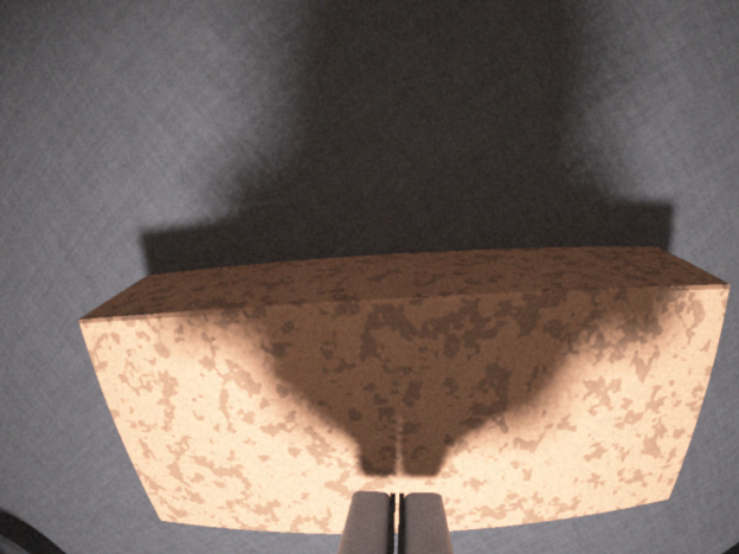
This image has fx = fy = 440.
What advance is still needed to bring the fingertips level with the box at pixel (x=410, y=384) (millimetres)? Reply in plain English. Close to 13 millimetres.
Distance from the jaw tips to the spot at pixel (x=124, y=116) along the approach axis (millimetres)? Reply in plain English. 49 millimetres.
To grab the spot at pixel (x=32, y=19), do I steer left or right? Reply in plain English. Left!
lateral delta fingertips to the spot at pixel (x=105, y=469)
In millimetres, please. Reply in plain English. 125 millimetres left or so.
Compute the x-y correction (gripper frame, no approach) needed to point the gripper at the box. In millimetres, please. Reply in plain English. 2 millimetres right and 25 millimetres up, roughly.
